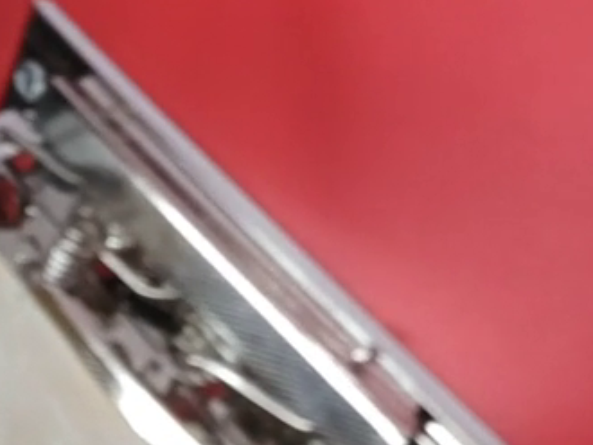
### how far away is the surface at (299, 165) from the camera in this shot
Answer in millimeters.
110 millimeters

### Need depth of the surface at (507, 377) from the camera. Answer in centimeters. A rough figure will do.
10 centimeters

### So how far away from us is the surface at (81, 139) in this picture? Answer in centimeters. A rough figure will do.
13 centimeters

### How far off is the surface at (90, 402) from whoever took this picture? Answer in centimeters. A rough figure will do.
14 centimeters

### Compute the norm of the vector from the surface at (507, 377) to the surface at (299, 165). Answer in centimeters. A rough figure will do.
4 centimeters

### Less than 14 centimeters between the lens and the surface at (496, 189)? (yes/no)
yes

